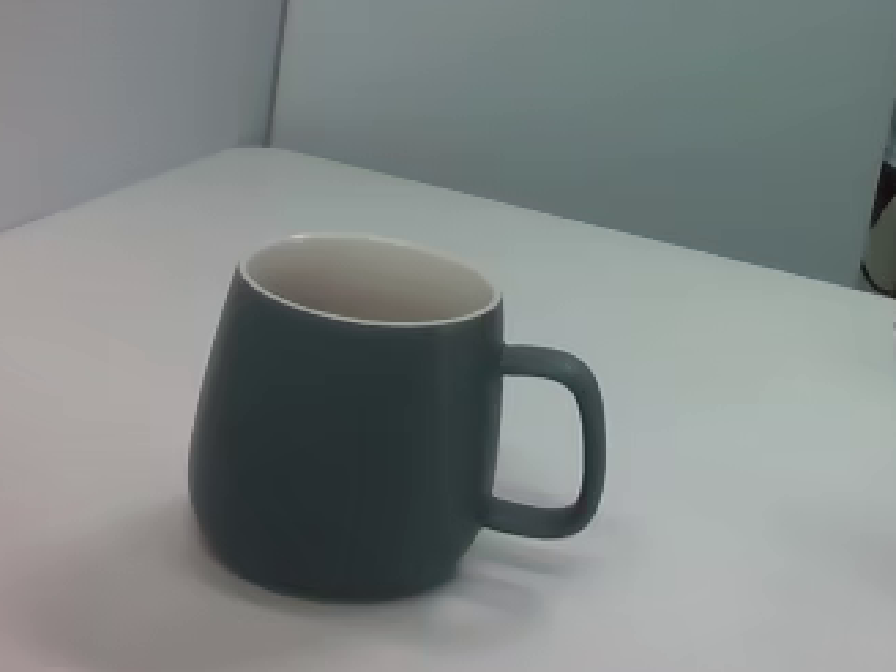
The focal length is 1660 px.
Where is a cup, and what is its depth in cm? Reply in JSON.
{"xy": [342, 468], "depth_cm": 47.4}
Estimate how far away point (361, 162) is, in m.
0.969
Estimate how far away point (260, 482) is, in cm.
47.8
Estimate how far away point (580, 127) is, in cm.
97.5
